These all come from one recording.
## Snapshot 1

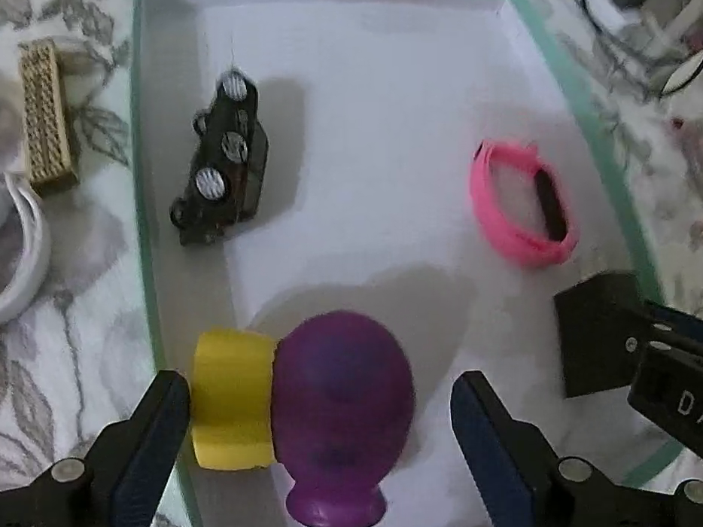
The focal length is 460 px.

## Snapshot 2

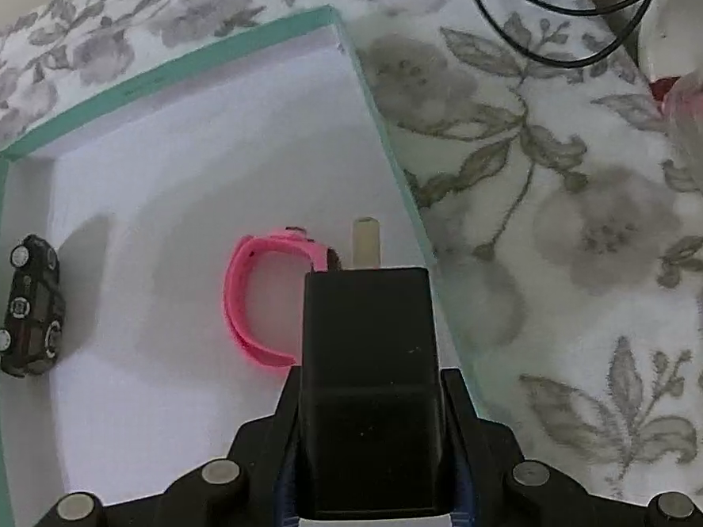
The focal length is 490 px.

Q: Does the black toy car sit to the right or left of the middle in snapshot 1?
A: left
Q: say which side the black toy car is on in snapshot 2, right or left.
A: left
